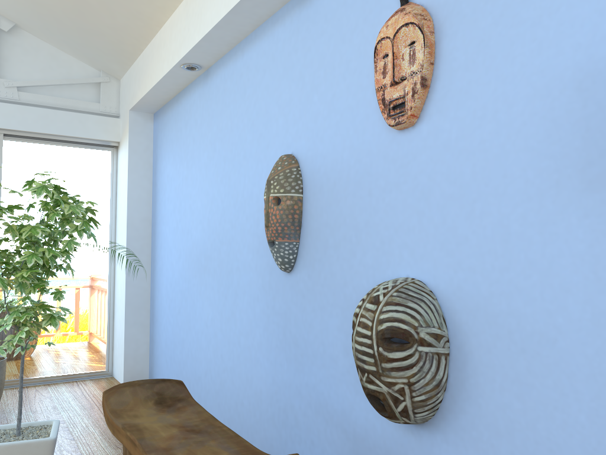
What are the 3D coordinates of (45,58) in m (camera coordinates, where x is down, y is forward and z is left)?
(-1.39, 4.33, 2.12)

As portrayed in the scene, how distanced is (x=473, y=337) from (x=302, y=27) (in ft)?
5.10

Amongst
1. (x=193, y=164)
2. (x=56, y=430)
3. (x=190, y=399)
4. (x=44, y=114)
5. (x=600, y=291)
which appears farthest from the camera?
(x=44, y=114)

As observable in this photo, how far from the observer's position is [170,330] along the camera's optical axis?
12.5 ft

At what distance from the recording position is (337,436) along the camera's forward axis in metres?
2.02

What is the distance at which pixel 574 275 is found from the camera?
123 cm

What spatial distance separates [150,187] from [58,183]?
2.53 feet

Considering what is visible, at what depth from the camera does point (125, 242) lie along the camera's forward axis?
166 inches

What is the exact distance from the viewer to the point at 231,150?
2970mm

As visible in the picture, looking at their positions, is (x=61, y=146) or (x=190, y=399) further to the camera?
(x=61, y=146)

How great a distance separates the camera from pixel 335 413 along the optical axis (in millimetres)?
2037

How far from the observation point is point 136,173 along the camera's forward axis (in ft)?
14.0

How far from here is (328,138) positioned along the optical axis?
214 cm

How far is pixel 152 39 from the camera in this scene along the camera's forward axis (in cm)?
372

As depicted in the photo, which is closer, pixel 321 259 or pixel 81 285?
pixel 321 259

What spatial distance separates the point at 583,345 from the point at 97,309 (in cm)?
406

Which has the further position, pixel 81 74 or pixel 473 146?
pixel 81 74

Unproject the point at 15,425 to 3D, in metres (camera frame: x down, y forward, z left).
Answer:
(0.91, 2.43, 1.33)

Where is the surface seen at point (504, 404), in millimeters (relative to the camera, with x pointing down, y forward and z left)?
(468, 1387, -533)

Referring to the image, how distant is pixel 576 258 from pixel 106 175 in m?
4.10

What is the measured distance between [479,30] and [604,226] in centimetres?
67

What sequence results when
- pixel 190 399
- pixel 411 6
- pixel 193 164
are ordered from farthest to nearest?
pixel 193 164 > pixel 190 399 > pixel 411 6

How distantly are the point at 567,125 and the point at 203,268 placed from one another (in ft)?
7.97
